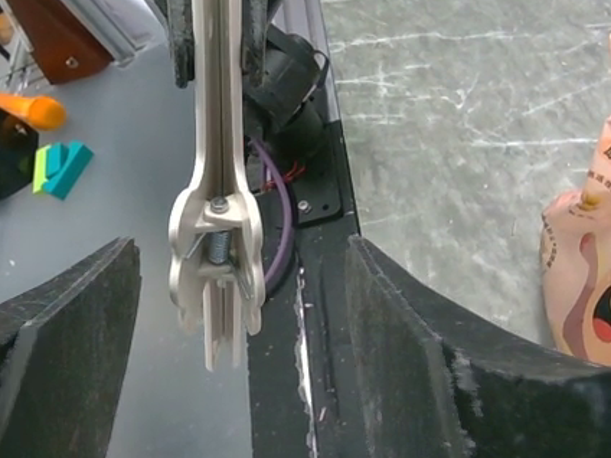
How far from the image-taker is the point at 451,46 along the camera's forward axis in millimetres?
597

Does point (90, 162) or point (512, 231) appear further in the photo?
point (90, 162)

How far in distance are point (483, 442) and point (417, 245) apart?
46.0 centimetres

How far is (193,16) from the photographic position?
116 millimetres

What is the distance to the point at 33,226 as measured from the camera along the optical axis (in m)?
0.711

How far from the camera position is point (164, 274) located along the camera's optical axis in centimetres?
59.6

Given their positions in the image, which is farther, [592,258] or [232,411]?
[232,411]

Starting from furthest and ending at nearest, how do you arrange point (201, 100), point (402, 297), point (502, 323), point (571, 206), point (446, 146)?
point (446, 146), point (502, 323), point (571, 206), point (201, 100), point (402, 297)

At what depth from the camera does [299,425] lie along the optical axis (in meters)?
0.475

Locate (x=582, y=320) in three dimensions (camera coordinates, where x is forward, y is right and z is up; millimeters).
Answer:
(359, 167, -54)

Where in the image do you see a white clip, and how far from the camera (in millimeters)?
(216, 97), 129 millimeters

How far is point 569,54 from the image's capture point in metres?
0.540

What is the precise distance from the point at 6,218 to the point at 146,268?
0.275 metres

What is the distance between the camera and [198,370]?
53.1 centimetres

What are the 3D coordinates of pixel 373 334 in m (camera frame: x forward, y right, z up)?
(0.112, 0.013, -0.020)

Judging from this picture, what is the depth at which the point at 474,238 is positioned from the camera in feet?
1.626

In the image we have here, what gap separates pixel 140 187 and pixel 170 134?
0.079m

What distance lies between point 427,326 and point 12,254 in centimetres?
73.0
